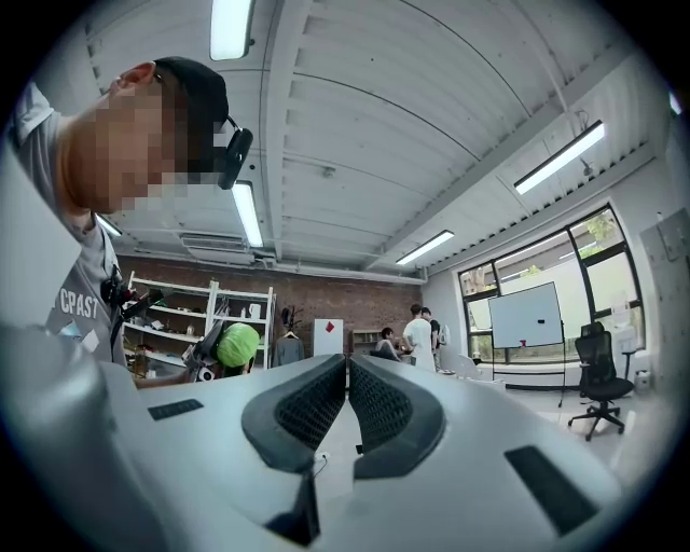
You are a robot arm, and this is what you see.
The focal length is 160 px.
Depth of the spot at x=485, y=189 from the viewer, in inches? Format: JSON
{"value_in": 60.2}

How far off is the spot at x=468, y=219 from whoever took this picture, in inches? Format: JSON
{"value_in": 84.3}

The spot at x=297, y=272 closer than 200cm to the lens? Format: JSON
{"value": false}

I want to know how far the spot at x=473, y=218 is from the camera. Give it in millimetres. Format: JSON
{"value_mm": 2106}

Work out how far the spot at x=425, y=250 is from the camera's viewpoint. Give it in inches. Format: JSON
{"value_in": 96.5}

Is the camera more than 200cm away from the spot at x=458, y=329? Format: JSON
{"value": true}

